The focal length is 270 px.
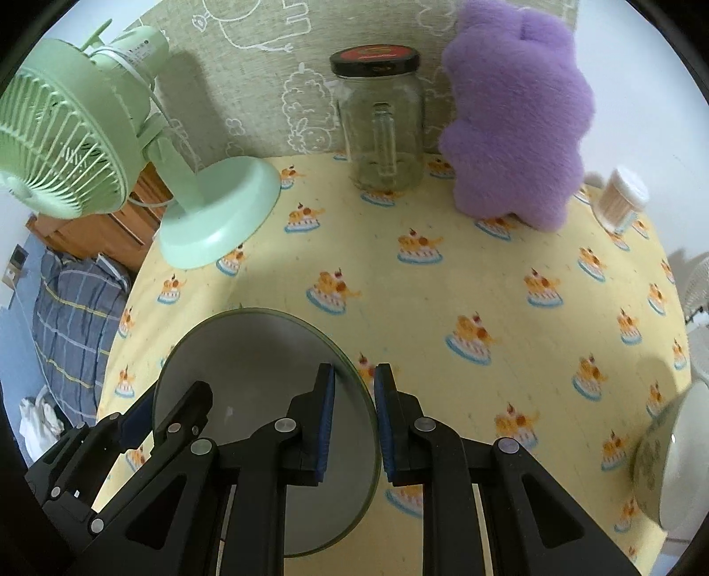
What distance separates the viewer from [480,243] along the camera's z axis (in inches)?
8.59

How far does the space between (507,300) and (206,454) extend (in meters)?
0.217

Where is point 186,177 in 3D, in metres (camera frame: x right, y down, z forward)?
(-0.179, -0.136, 0.232)

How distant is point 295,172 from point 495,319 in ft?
0.857

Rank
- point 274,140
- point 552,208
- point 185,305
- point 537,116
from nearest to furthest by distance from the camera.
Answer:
point 537,116 < point 552,208 < point 185,305 < point 274,140

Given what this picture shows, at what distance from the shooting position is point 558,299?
0.611 feet

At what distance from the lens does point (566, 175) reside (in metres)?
0.152

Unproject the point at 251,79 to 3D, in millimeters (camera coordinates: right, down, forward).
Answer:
(-115, -254, 215)

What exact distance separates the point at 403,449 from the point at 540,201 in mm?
222

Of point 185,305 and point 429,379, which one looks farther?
point 185,305

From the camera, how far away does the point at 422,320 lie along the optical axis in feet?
0.653

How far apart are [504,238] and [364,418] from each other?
0.204m

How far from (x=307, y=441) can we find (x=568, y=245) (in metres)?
0.281

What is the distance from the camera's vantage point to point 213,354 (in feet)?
0.444

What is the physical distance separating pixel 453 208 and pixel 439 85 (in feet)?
0.446

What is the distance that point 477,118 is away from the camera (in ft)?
0.536

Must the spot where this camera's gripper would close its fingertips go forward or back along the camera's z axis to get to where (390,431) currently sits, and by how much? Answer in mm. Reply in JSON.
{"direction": "back", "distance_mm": 51}

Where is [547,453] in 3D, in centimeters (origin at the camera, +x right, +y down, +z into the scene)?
(14.4, 11.0, 14.1)

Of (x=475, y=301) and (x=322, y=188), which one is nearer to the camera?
(x=475, y=301)

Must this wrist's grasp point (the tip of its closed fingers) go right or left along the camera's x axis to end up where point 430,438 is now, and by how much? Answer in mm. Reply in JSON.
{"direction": "right", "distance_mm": 22}

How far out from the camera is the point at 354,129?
189 mm

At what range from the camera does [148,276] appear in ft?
0.867

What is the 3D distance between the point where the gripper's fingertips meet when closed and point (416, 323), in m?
0.086

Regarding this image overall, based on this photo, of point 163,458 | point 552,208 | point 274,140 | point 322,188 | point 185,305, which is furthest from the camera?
point 274,140

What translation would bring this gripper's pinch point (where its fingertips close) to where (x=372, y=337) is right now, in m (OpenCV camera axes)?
(0.013, -0.012, 0.070)

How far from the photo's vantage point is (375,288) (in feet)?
0.705

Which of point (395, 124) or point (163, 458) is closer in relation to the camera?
point (163, 458)
